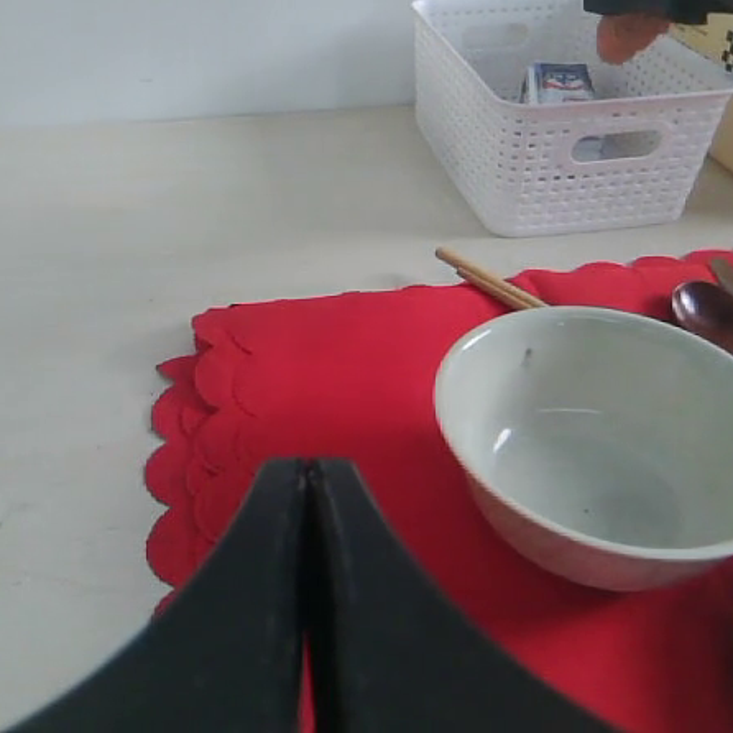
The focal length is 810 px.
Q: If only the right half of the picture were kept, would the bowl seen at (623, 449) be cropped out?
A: no
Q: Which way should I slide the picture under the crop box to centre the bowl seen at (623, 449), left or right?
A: left
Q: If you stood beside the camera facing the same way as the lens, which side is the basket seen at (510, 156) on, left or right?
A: right
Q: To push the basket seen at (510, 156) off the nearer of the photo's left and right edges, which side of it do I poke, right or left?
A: left
